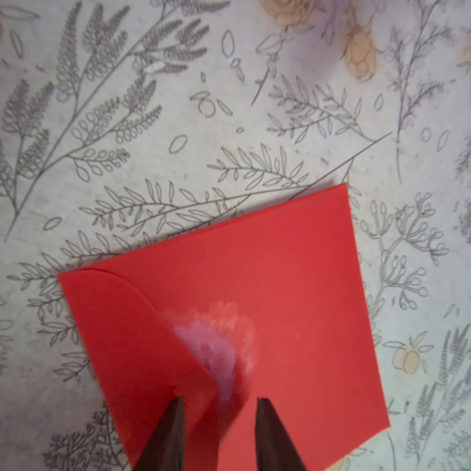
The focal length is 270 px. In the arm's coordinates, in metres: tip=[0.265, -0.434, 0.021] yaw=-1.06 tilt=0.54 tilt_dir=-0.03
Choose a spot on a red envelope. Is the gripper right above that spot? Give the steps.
Red envelope: pixel (224, 317)
Where the gripper would land: (223, 400)
Error right in the image ~ 0.000 m
Error up in the image ~ 0.029 m
Image right, in the arm's axes = (cos(yaw), sin(yaw)) = (cos(-1.06), sin(-1.06)) = (0.489, -0.872)
Image up, in the arm's axes = (-sin(yaw), cos(yaw)) = (0.872, 0.489)
Move = error right * image right + error up * image up = 0.000 * (0.489, -0.872) + 0.029 * (0.872, 0.489) = (0.025, 0.014) m
Goal = tip + move = (0.265, -0.434) + (0.025, 0.014) = (0.290, -0.420) m
Length of the move = sqrt(0.025**2 + 0.014**2) = 0.029 m
Lined up (within 0.02 m)? 0.029 >= 0.02, so no
